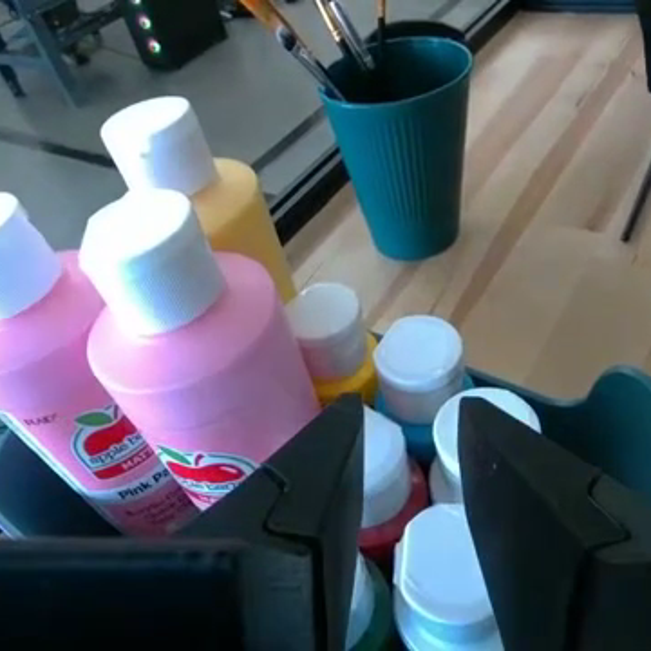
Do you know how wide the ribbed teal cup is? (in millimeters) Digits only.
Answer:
68
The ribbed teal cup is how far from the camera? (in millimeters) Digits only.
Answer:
286
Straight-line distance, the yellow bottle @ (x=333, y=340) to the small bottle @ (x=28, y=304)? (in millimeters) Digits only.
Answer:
86
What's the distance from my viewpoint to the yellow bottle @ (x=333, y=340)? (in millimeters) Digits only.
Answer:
186
